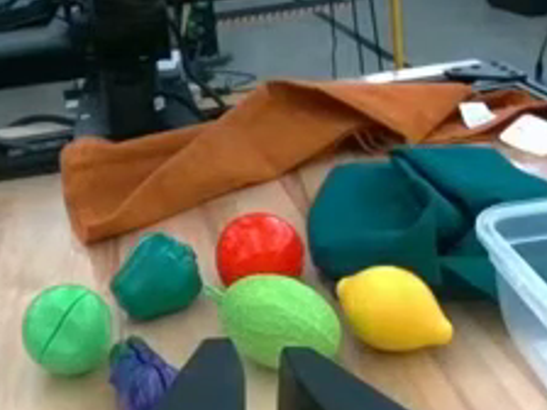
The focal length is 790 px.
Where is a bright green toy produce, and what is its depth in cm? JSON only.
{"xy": [67, 325], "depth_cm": 41.9}
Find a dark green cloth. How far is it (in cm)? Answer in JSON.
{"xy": [426, 228], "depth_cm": 42.4}
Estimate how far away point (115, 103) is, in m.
0.731
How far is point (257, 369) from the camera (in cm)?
9.7
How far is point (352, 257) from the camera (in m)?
0.466
